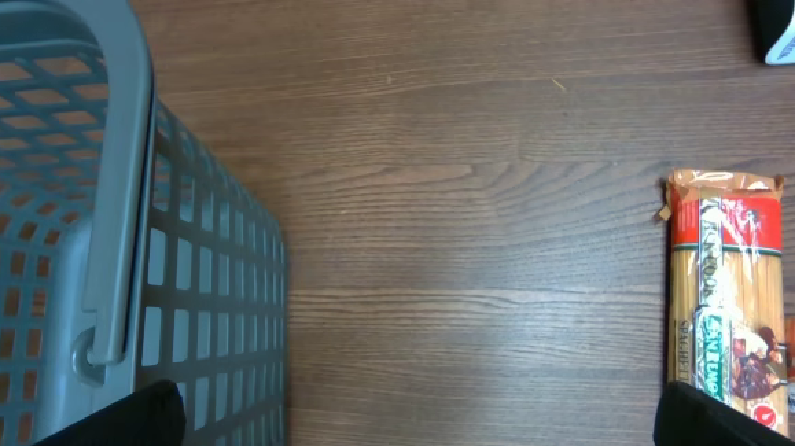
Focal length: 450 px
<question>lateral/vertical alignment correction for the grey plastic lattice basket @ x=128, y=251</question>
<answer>Left: 101mm, up: 1mm.</answer>
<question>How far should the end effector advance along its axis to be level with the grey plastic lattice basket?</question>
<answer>Roughly 71mm.</answer>
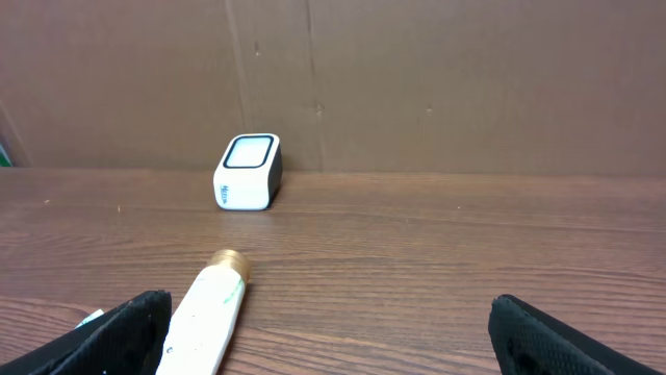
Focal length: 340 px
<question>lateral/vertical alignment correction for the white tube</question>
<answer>Left: 111mm, down: 156mm.</answer>
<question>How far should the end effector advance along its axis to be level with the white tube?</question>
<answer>Roughly 148mm.</answer>
